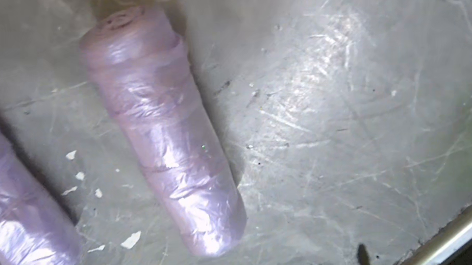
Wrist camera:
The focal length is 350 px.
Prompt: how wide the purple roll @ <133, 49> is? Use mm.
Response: Roughly 31 millimeters

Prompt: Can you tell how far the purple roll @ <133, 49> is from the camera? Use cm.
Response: Roughly 12.0 centimeters

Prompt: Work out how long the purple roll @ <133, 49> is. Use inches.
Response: Roughly 4.0 inches

